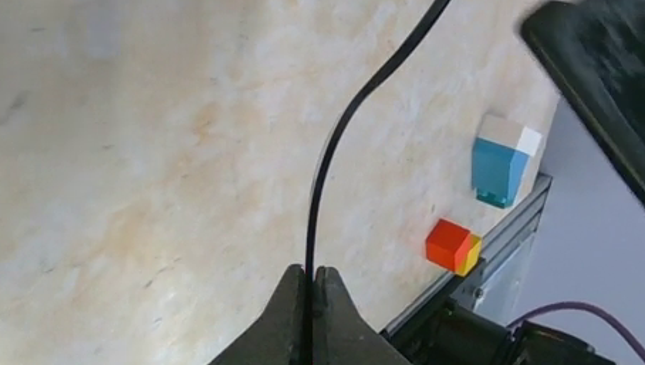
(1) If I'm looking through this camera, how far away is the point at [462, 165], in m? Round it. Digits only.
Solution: 0.47
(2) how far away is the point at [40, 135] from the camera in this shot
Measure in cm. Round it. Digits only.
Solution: 17
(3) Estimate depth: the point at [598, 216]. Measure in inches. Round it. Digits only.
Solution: 29
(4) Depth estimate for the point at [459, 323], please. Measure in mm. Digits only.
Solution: 508
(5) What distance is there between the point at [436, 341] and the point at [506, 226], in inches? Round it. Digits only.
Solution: 8
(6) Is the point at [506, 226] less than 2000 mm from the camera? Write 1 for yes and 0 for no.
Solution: 1
